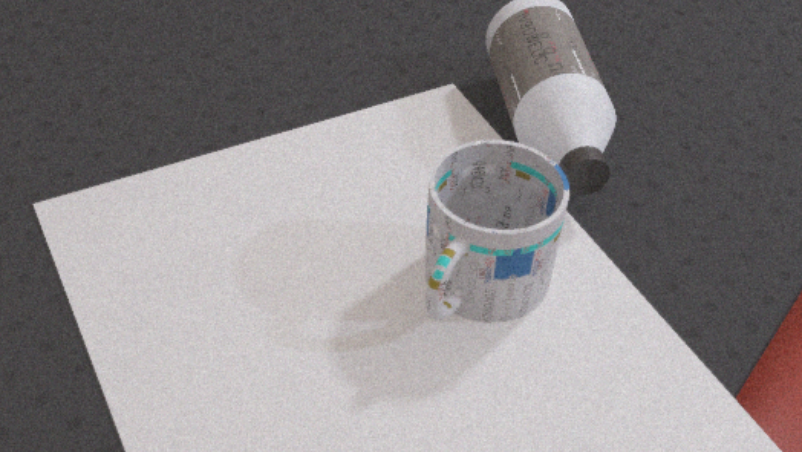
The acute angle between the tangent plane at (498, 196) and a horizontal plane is 89°.
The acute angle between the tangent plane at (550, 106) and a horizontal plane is 45°.
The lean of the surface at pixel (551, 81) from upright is 68°.
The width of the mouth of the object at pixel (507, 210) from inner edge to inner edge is 7.2 centimeters.
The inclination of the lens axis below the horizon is 44°.
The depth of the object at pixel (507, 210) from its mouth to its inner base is 6.9 centimeters.
